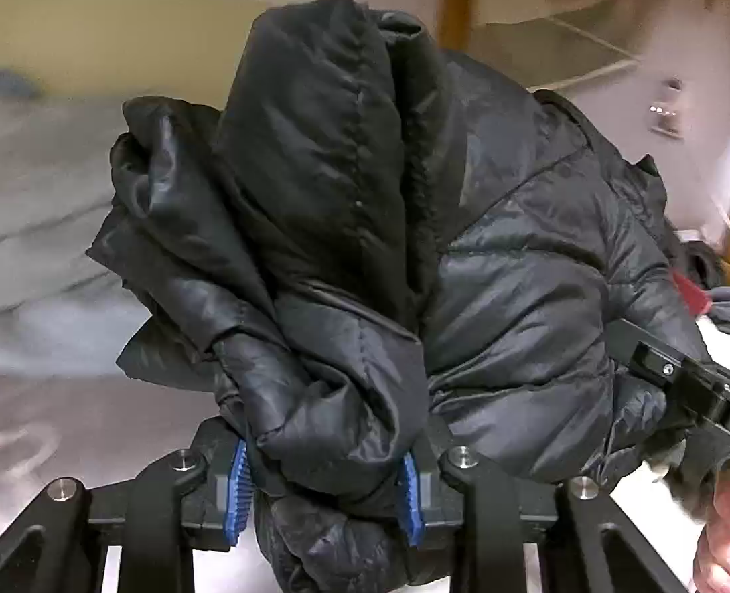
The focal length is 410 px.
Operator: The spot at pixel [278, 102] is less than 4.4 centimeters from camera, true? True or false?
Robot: False.
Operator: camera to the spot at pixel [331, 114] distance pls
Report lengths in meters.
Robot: Approximately 0.088 meters.
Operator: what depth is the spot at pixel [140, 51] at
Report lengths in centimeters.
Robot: I'd estimate 71.5 centimeters.
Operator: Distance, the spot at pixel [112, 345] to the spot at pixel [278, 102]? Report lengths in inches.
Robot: Roughly 17.8 inches in a straight line.
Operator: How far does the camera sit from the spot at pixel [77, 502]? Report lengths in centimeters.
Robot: Maybe 5.9 centimeters.
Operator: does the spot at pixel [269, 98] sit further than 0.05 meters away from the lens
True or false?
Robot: True.
